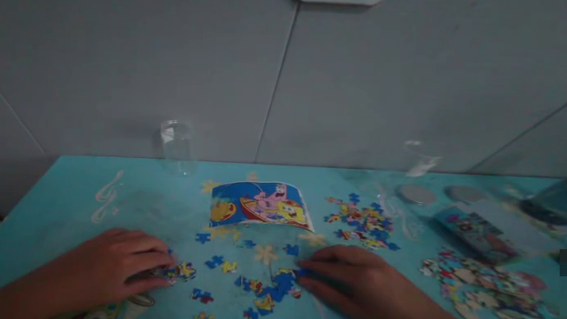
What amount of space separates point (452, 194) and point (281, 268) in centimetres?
36.0

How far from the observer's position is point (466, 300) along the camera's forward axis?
13.36 inches

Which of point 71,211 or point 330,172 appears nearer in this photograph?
point 71,211

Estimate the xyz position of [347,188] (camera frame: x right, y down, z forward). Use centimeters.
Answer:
(10.5, 6.9, 47.8)

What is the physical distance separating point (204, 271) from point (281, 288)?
9.4 centimetres

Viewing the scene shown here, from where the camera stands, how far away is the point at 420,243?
1.335 feet

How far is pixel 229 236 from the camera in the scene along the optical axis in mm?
331

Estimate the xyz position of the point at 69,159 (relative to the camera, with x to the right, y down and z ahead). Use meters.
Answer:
(-0.391, -0.009, 0.394)

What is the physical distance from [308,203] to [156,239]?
0.820 feet

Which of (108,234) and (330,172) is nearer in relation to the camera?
(108,234)

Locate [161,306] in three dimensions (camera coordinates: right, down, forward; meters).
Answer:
(-0.126, 0.212, 0.227)

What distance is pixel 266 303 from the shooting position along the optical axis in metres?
0.264

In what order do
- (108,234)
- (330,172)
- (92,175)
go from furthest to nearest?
1. (330,172)
2. (92,175)
3. (108,234)

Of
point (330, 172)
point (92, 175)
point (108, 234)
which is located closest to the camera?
point (108, 234)

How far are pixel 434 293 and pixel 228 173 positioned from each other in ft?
1.136

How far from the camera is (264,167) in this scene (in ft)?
1.613

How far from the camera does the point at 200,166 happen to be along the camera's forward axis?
0.455 m

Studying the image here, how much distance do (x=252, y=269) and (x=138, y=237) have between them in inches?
5.84

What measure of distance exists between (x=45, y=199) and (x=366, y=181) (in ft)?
1.754

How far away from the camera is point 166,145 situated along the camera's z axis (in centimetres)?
37.4

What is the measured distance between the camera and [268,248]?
1.081 feet

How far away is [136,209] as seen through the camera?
12.93 inches
